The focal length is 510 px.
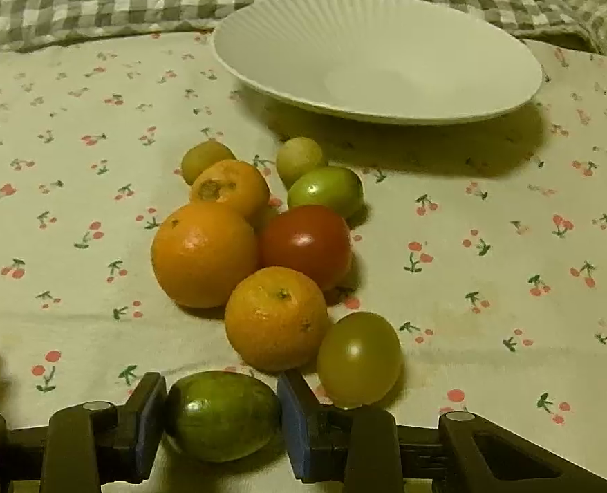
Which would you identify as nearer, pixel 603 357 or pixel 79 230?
pixel 603 357

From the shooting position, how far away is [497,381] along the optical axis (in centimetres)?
17.3

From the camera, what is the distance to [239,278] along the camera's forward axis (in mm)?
182

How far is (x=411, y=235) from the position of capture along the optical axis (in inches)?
9.05

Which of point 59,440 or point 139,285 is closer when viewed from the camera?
point 59,440

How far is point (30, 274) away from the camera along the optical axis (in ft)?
0.684

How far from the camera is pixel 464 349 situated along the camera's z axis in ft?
0.603

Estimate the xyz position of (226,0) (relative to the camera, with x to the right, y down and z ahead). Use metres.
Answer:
(-0.058, -0.204, 0.390)

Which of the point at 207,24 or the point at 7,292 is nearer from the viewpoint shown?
the point at 7,292

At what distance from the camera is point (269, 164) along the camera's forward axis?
10.45 inches

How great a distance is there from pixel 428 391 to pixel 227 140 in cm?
17.2

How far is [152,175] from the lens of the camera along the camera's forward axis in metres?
0.255

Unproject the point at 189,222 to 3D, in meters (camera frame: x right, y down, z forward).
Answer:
(-0.041, -0.009, 0.184)

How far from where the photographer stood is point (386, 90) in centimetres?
33.0

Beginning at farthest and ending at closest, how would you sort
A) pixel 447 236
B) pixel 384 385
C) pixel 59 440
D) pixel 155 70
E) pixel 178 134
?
1. pixel 155 70
2. pixel 178 134
3. pixel 447 236
4. pixel 384 385
5. pixel 59 440

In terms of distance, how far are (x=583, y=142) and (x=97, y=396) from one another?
1.036ft

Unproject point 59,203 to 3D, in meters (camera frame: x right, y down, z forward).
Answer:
(-0.125, -0.023, 0.245)

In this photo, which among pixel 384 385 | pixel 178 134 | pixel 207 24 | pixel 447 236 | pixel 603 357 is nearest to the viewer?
pixel 384 385

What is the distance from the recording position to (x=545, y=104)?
337 mm

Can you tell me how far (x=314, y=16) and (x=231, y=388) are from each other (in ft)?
1.045

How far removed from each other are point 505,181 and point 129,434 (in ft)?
0.776

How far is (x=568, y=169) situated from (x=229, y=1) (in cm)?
28.9

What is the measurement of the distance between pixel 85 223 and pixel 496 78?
0.259 meters
